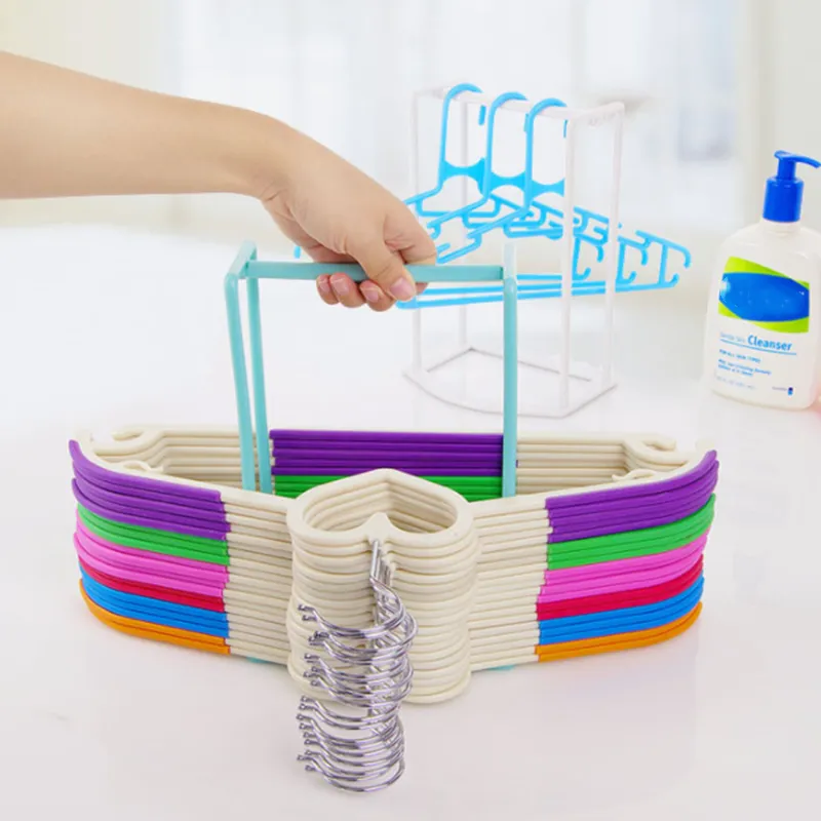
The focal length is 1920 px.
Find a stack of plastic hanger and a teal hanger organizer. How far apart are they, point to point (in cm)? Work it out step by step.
Stack of plastic hanger: pixel (512, 557), depth ≈ 123.3 cm
Teal hanger organizer: pixel (311, 273), depth ≈ 125.4 cm
Difference across the image ≈ 22.5 cm
Depth difference = 125.4 - 123.3 = 2.1 cm
Straight-line distance = √(difference across the image² + depth difference²) = √(22.5² + 2.1²) = 22.6 cm
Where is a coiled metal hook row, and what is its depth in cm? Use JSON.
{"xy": [358, 693], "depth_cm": 114.7}
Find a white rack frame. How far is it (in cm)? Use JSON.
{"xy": [558, 360], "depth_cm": 181.6}
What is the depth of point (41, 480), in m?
1.54
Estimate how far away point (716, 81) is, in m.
1.92
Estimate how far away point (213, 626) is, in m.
1.28
